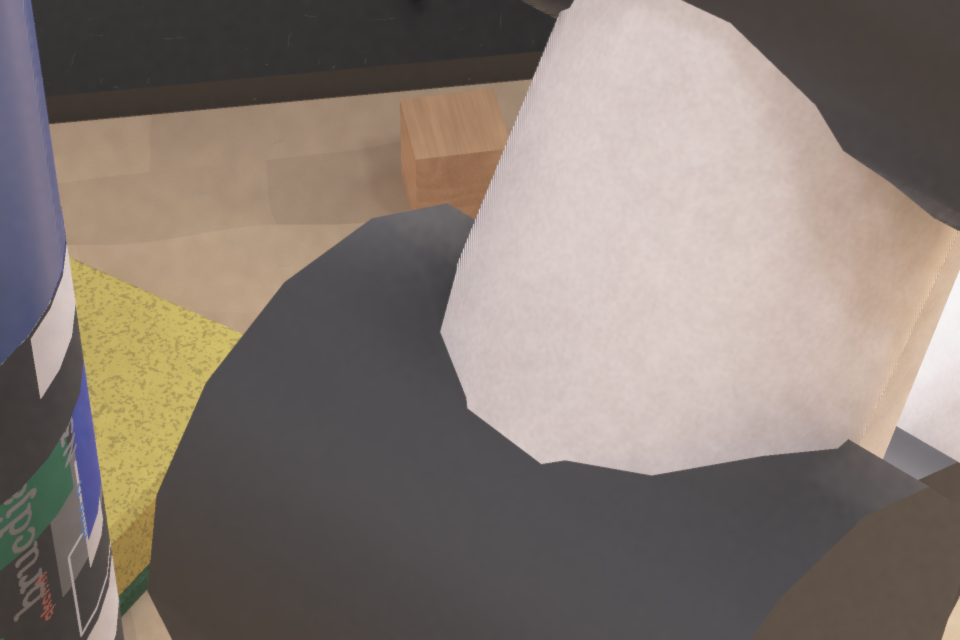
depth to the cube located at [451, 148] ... 630mm
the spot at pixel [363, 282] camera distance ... 331mm
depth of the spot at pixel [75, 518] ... 429mm
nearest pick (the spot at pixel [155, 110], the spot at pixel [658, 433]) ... the spot at pixel [658, 433]
